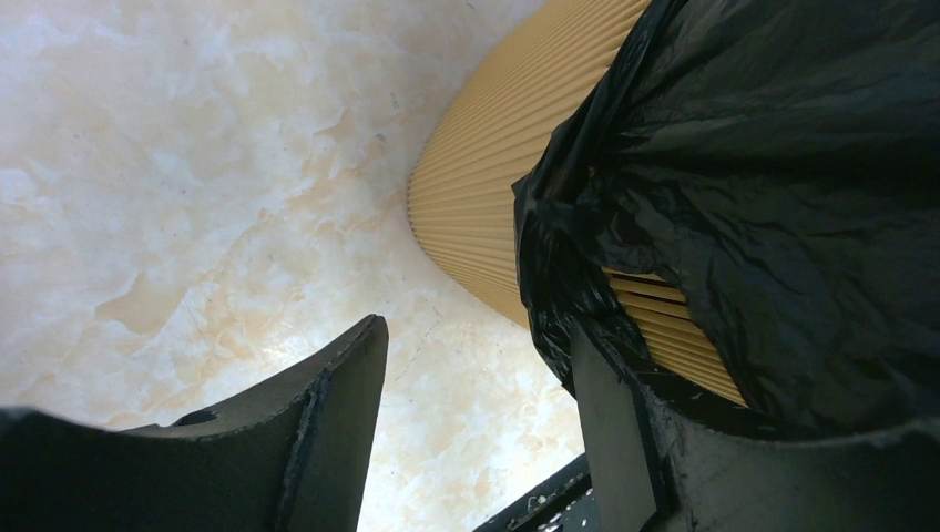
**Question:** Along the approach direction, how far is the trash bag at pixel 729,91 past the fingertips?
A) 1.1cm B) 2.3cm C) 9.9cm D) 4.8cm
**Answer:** A) 1.1cm

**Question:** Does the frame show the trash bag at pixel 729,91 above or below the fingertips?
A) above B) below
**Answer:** A) above

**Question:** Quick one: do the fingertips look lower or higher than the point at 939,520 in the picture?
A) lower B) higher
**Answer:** B) higher

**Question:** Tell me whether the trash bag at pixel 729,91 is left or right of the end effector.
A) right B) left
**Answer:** A) right

